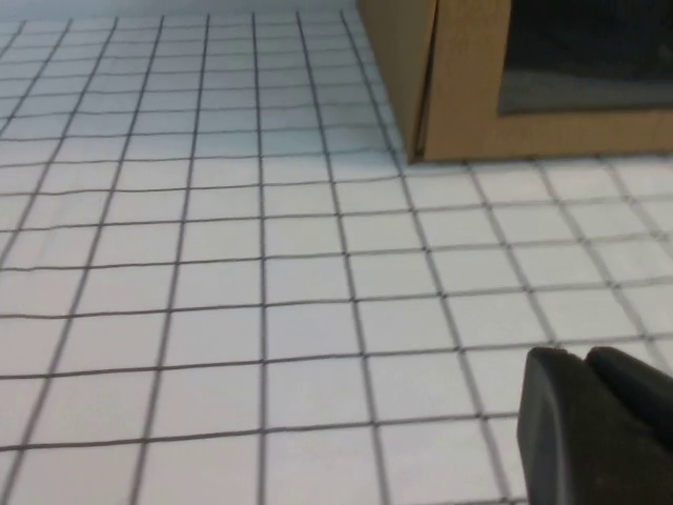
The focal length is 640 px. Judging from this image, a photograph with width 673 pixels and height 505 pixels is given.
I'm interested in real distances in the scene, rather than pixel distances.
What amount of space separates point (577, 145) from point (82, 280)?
317 mm

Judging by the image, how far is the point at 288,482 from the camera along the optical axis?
247mm

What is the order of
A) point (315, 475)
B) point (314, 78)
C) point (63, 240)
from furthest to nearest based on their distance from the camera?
point (314, 78) > point (63, 240) > point (315, 475)

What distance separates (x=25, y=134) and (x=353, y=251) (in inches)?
10.56

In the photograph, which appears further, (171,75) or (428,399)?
(171,75)

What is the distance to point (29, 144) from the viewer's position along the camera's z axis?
0.449 metres

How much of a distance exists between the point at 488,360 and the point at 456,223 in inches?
4.23

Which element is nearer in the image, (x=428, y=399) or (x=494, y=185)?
(x=428, y=399)

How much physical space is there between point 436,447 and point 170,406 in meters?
0.112

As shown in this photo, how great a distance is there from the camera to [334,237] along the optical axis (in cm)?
36.9

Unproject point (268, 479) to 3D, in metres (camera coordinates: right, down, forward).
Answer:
(-0.027, 0.085, 0.247)

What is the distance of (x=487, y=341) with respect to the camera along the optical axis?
308 millimetres

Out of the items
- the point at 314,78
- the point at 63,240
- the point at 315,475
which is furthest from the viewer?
the point at 314,78

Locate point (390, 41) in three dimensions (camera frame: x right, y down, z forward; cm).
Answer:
(3.9, -16.3, 48.2)

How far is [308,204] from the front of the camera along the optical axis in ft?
1.295

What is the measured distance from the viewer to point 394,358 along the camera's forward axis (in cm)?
29.7

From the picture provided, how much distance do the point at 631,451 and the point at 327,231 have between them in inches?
11.72

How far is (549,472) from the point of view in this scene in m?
0.098

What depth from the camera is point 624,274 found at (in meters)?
0.347

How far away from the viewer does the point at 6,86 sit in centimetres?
52.6

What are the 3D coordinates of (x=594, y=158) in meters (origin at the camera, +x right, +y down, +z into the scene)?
(0.175, -0.069, 0.441)

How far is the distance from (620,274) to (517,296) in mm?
62

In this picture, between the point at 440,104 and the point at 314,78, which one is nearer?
the point at 440,104
